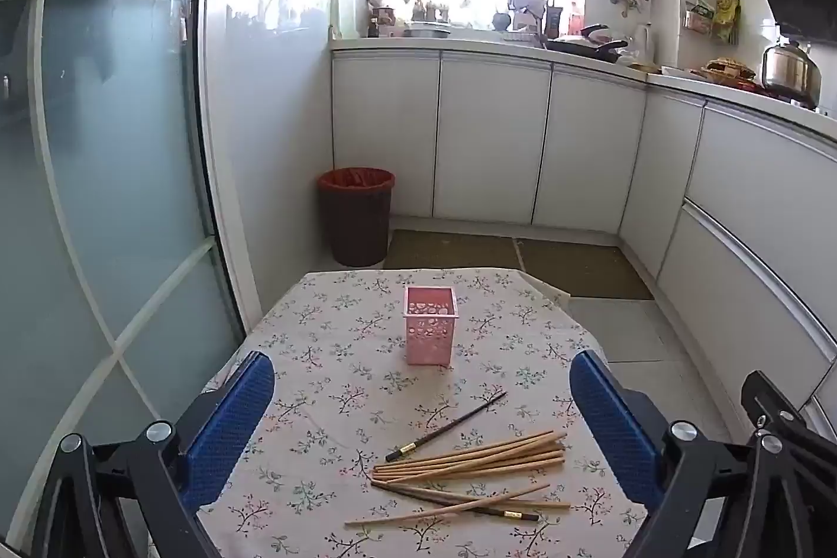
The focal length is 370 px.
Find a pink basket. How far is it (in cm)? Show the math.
Position in the image: (432, 344)
Edges: (431, 286), (431, 364)
Apparent span = 364 - 286 = 78 px
True span ≈ 12.0 cm
Depth = focal length × true span / apparent span = 370 × 12.0 / 78 = 56.9 cm
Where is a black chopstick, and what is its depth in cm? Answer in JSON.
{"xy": [409, 448], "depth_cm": 41.4}
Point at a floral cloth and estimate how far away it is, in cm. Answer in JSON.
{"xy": [350, 400], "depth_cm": 47.8}
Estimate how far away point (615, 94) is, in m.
1.140
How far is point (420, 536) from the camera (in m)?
0.308
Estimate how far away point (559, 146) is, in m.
1.268
